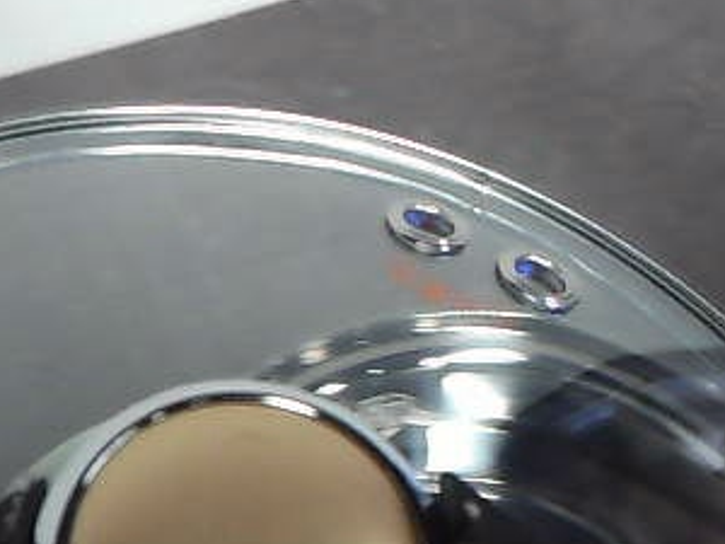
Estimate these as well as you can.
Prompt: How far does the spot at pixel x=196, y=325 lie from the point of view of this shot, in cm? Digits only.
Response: 17.3

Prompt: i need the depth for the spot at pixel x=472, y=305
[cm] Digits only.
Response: 18.3

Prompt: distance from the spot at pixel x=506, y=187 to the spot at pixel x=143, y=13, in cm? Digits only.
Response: 64.7

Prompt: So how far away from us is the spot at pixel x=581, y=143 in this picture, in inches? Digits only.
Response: 29.1

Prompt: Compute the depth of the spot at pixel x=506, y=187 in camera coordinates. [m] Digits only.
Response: 0.202

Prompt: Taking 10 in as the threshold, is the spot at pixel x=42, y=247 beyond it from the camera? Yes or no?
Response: No

